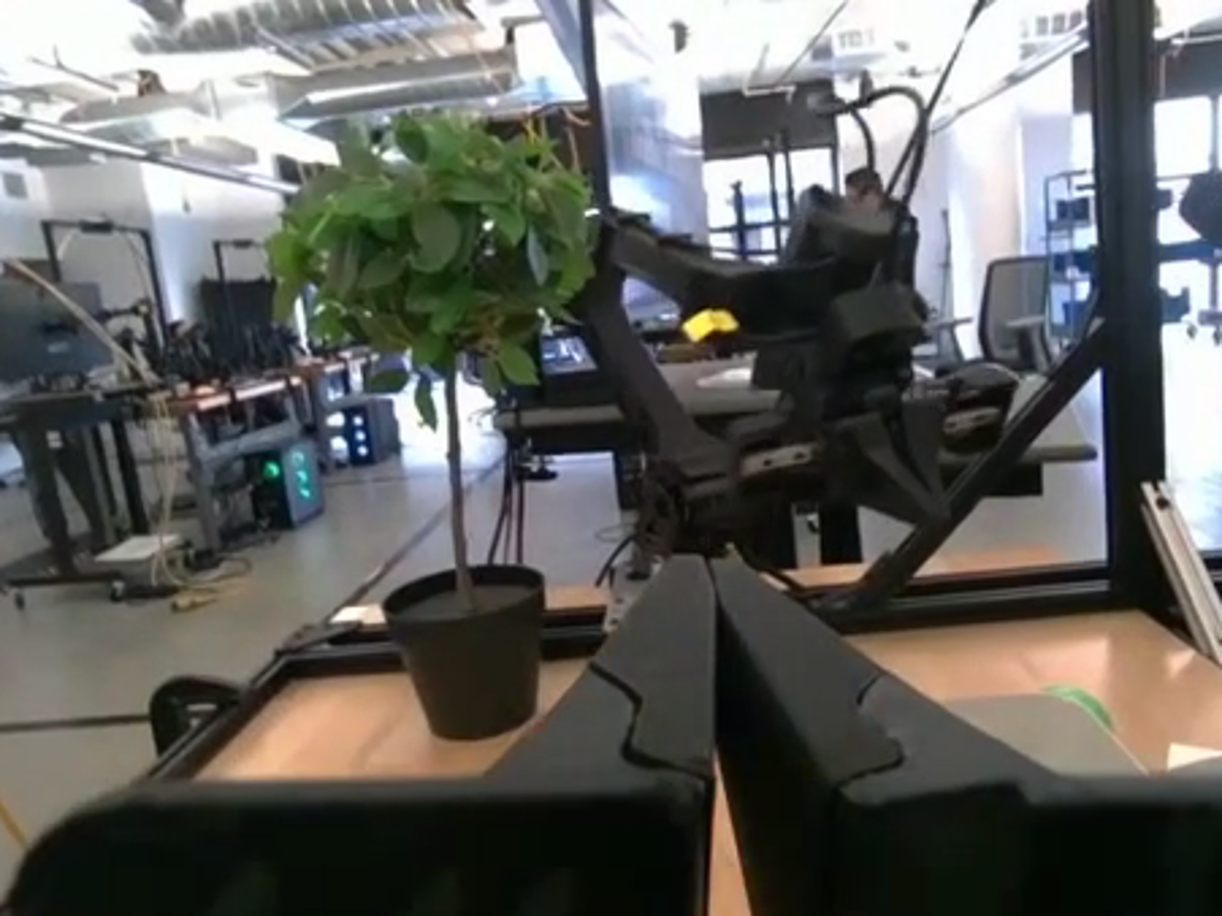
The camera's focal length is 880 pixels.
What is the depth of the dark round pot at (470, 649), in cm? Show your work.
Physical size: about 9.5 cm
Edges: (402, 653), (537, 653)
Size in pixels = 537 - 402 = 135 px
Distance from the camera = focal length * physical size / size in pixels = 880 * 9.5 / 135 = 61.9 cm
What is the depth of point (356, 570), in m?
4.030
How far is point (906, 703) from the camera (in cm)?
6.9
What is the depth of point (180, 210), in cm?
535.3
